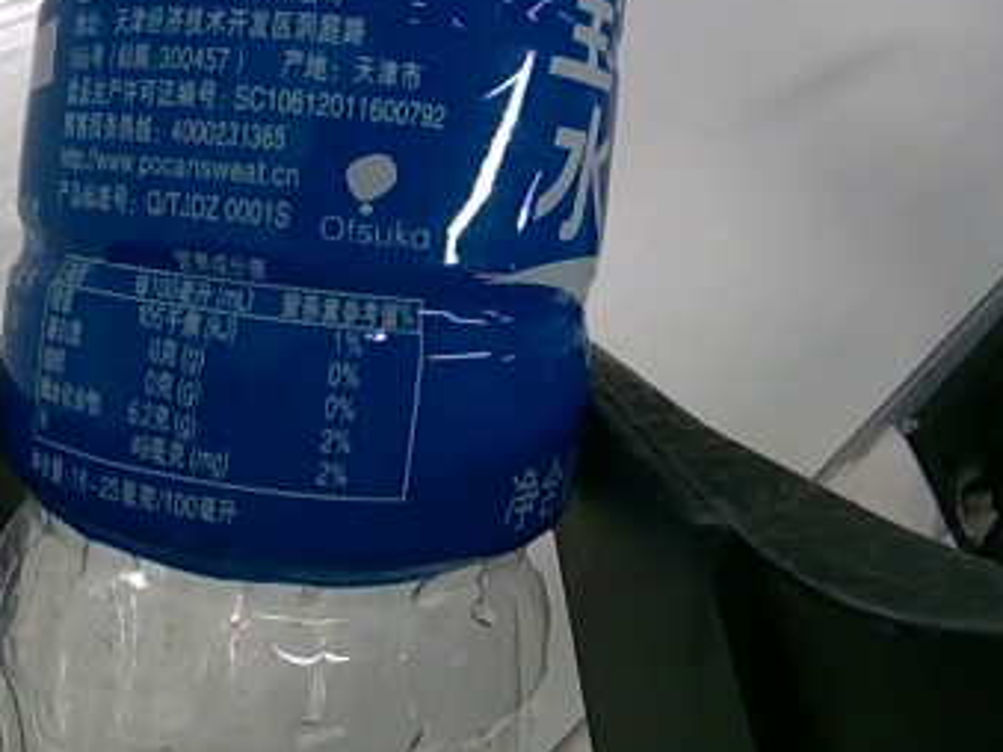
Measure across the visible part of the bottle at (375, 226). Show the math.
True span ≈ 5.8 cm
Edge pixels: (21, 192), (598, 249)
Span in pixels = √((598 − 21)² + (249 − 192)²) = 580 px
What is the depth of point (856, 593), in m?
0.066
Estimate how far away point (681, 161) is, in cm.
37.1
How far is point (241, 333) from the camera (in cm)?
10.1
